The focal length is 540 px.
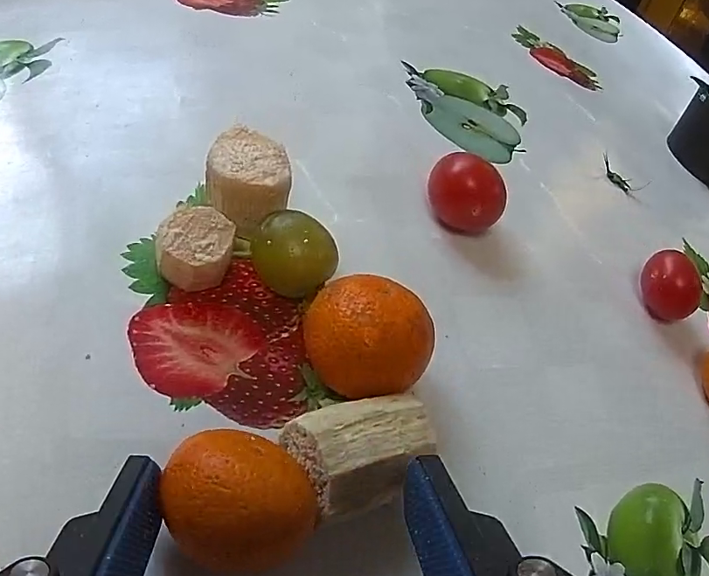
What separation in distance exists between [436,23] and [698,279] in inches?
10.24

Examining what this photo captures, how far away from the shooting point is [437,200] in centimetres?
20.7

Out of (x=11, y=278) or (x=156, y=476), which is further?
(x=11, y=278)

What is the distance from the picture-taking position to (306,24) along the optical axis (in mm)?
304

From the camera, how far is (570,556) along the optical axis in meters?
0.142

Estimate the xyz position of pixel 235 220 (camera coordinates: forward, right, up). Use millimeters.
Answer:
(168, -38, 22)

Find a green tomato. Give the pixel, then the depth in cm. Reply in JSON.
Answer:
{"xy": [294, 251], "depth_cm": 16.0}

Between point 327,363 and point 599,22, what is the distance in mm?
572

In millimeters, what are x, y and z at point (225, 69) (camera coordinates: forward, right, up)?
(248, -61, 110)

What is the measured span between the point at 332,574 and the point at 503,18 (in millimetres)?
454

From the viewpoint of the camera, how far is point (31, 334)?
5.43 inches

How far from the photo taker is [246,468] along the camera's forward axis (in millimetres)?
106

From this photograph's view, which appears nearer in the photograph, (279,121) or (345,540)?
(345,540)

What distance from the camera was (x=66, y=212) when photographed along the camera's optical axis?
168 millimetres

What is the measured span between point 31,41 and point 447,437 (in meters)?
0.283

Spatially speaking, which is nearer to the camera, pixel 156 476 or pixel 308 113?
pixel 156 476

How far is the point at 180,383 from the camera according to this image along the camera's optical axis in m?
0.143

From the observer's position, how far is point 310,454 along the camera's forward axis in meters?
0.120

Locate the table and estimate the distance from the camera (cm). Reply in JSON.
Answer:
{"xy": [484, 315], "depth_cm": 19.1}
